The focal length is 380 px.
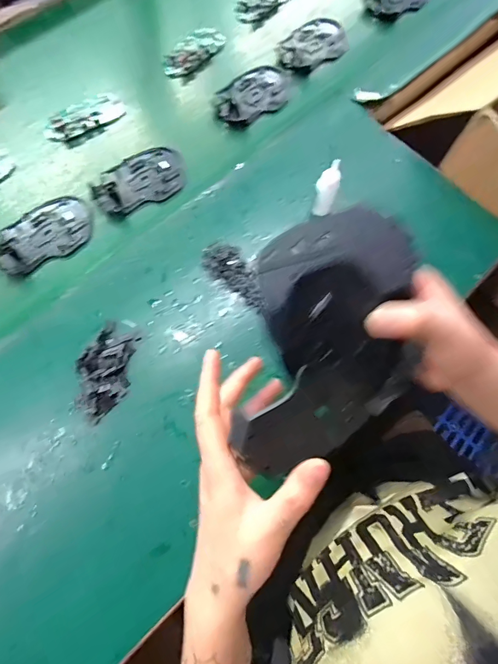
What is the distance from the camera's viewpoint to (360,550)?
0.893ft

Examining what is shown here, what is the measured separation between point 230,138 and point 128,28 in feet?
0.86

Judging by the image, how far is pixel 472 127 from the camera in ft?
1.38

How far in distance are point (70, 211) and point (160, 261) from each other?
4.85 inches

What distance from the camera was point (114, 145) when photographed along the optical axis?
47.9cm

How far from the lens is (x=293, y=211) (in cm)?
43.9

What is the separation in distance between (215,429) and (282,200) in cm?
30.0

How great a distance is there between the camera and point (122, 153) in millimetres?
476

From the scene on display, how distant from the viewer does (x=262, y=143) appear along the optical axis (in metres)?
0.47

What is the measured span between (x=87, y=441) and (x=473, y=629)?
0.32 m

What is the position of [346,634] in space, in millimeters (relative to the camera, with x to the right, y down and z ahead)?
(59, 182, 226)

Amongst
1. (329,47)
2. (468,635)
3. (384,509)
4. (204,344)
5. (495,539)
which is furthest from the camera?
(329,47)

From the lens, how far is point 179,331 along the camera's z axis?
15.46 inches

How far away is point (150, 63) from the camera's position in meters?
0.53

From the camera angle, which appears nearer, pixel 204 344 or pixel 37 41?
pixel 204 344

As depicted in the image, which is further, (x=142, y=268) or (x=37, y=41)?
(x=37, y=41)

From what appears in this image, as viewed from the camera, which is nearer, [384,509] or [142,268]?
[384,509]

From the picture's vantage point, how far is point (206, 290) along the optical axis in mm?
408

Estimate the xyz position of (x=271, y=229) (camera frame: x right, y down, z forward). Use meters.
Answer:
(0.026, -0.117, 0.428)

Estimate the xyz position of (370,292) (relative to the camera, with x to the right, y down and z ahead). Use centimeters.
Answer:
(7.9, -2.6, 24.6)

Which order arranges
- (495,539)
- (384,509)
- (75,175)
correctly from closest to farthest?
(495,539), (384,509), (75,175)

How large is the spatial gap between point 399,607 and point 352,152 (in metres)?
0.46

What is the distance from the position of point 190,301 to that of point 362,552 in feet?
0.91
